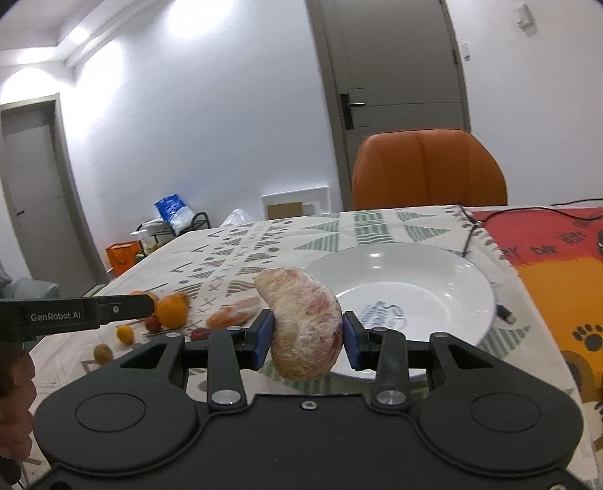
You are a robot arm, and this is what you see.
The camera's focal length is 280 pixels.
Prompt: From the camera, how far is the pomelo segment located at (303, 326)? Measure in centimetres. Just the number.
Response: 12.4

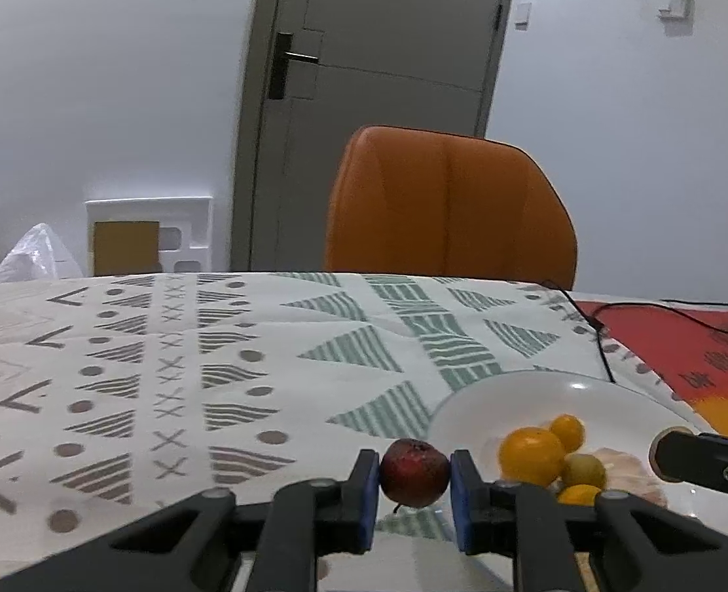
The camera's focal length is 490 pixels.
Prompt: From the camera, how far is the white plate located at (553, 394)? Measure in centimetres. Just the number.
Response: 30.8

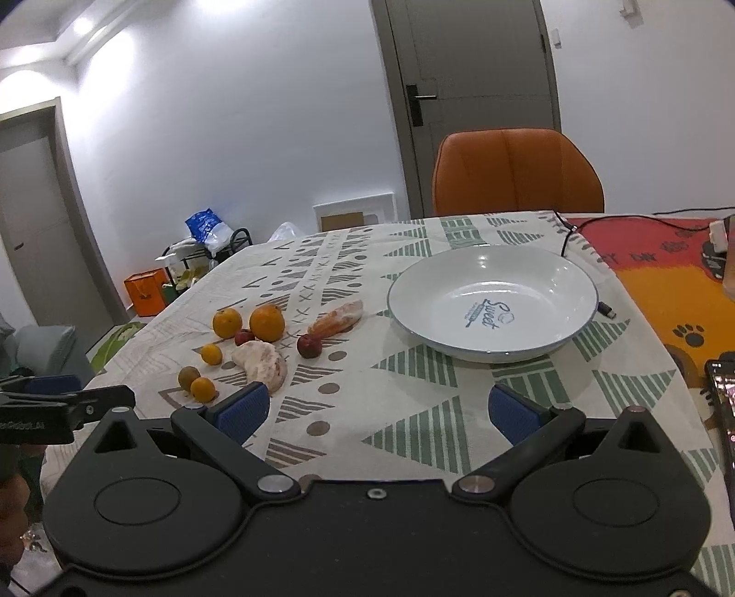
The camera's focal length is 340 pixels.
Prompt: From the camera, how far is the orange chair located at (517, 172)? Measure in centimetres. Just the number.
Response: 83.2

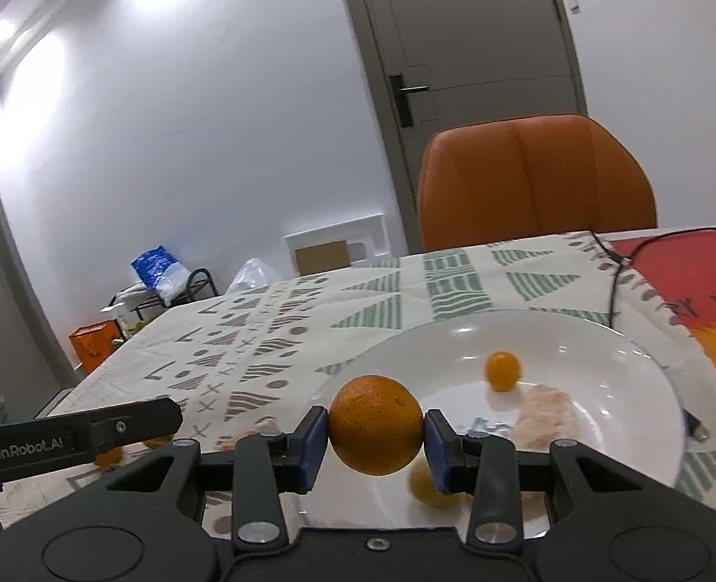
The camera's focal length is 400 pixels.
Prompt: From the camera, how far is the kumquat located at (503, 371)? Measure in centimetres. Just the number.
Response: 24.1

